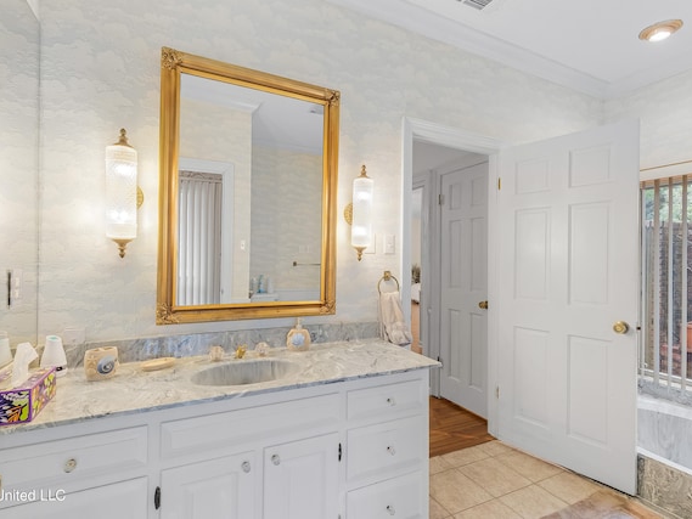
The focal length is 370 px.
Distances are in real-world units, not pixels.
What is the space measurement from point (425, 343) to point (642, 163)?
2.38 meters

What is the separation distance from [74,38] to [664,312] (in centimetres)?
387

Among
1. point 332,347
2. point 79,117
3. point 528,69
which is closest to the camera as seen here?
point 79,117

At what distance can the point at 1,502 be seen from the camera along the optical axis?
40.2 inches

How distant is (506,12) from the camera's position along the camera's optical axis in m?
2.23

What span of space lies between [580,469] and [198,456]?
7.45 feet

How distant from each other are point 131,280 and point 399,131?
166 cm

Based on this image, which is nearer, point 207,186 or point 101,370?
point 101,370

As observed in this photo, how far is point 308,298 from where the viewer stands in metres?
1.99

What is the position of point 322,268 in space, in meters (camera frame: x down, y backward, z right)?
(0.05, -2.03, -0.13)

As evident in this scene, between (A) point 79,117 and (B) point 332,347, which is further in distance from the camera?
(B) point 332,347

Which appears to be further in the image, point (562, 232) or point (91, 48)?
point (562, 232)

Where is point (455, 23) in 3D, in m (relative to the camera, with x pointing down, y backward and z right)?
(-1.49, -2.34, 0.69)

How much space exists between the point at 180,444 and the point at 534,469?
2181 mm

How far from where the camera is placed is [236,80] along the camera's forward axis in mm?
1819

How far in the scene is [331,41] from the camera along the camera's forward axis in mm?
2063

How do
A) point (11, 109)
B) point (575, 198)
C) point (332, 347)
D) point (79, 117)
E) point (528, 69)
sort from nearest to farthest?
1. point (11, 109)
2. point (79, 117)
3. point (332, 347)
4. point (575, 198)
5. point (528, 69)

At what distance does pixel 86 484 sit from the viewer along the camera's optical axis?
111cm

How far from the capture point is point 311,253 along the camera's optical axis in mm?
2003

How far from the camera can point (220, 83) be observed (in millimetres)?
1788

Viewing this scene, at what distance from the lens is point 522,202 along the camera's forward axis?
2.60m

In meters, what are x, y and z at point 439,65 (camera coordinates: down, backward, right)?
(-1.26, -2.42, 0.61)

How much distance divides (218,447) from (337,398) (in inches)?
18.4
